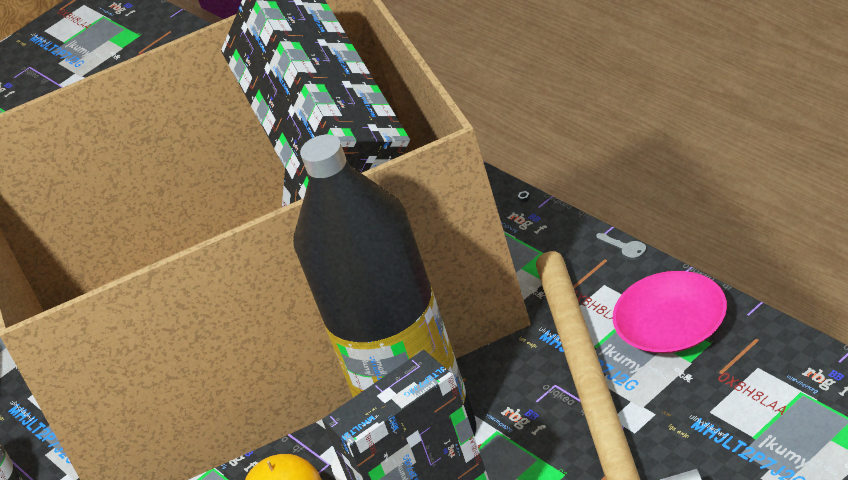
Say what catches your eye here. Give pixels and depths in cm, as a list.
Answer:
- bottle (366,272): 133.1 cm
- key (627,249): 160.9 cm

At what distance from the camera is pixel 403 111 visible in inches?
67.74

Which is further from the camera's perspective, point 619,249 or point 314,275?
point 619,249

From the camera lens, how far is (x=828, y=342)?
147.2 centimetres

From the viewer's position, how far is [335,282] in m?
1.338

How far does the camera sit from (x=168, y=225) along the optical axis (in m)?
1.744

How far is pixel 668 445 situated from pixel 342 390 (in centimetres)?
28.5

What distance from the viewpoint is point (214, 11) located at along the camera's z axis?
11.710ft

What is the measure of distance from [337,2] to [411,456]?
0.526 metres

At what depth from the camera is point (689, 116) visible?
117.44 inches

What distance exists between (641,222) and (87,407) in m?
1.502

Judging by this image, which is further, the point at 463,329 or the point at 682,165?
the point at 682,165

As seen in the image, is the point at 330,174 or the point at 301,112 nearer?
the point at 330,174

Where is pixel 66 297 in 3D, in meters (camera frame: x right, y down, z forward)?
(-0.345, 0.055, 1.750)

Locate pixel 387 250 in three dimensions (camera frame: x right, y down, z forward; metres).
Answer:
(-0.027, 0.008, 1.330)

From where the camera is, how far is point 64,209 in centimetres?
169.4

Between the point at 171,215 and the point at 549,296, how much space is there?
0.398 m

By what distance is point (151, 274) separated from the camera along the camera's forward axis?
1.403 m
